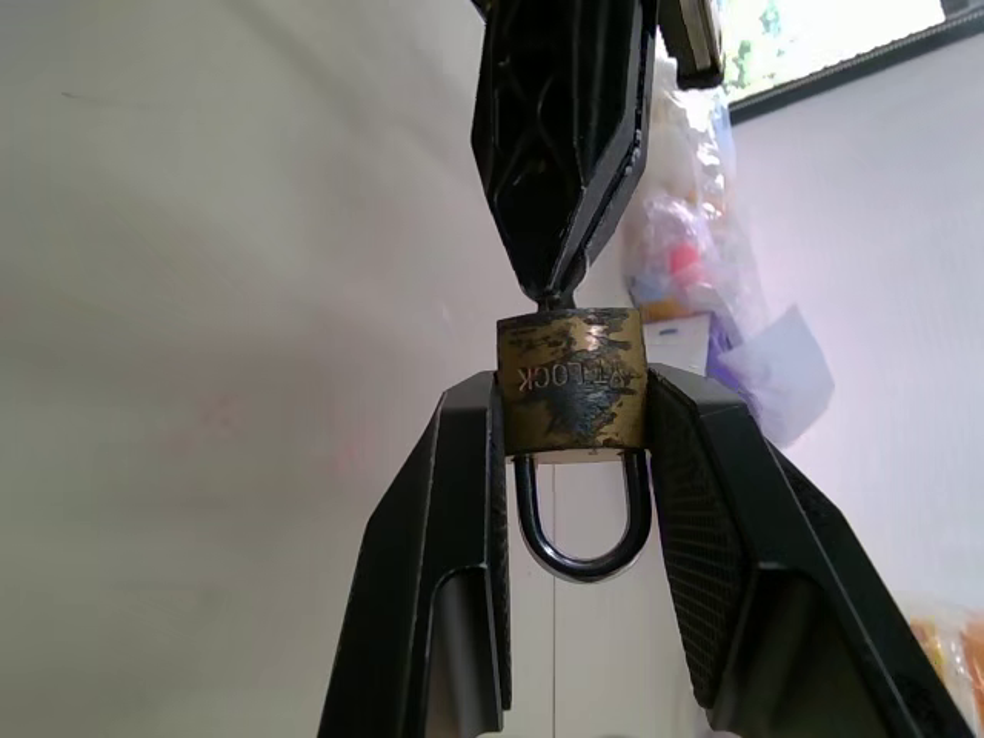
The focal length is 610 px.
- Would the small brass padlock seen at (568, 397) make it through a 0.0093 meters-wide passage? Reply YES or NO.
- NO.
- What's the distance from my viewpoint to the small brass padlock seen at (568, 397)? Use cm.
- Estimated at 9.1 centimeters.
